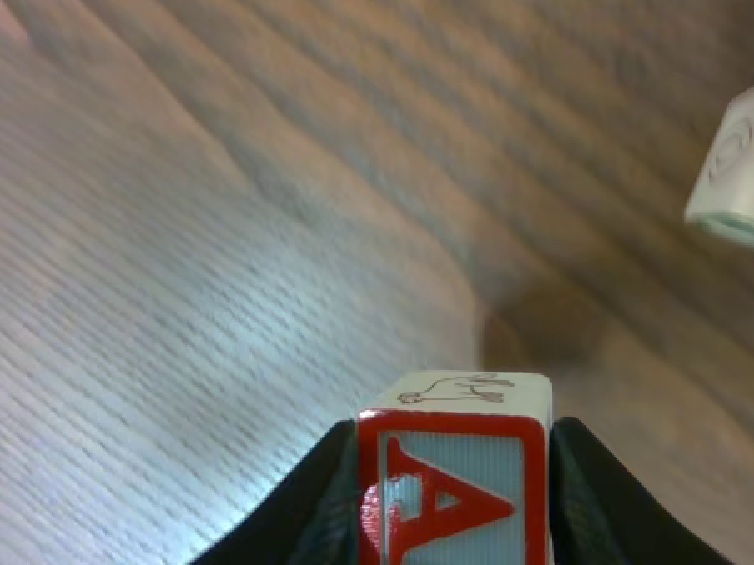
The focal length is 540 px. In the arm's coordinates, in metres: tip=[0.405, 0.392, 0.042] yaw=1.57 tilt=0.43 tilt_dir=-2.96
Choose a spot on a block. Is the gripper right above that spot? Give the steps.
Block: at (456, 429)
Where the gripper would land: (447, 461)
Offset right in the picture ≈ 0.003 m
Offset up in the picture ≈ 0.011 m
Picture right, in the arm's axes = (cos(yaw), sin(yaw)) = (cos(1.57), sin(1.57)) = (0.001, 1.000)
Picture up, in the arm's axes = (-sin(yaw), cos(yaw)) = (-1.000, 0.001)
Move = offset right × picture right + offset up × picture up = 0.003 × (0.001, 1.000) + 0.011 × (-1.000, 0.001) = (-0.011, 0.003) m
Goal = tip + move = (0.405, 0.392) + (-0.011, 0.003) = (0.394, 0.395) m
Length of the move = √((-0.011)² + 0.003²) = 0.011 m
Lined up (within 0.02 m)? 0.011 < 0.02, so yes
